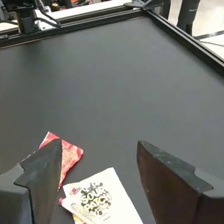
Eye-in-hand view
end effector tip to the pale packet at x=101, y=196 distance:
0.175 meters
